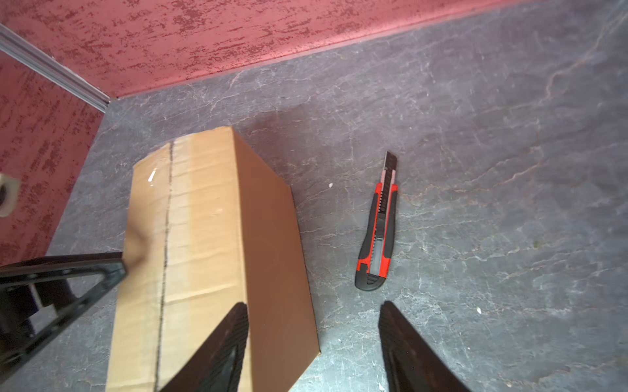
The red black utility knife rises 1.7 centimetres from the table.
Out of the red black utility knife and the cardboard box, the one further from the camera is the red black utility knife.
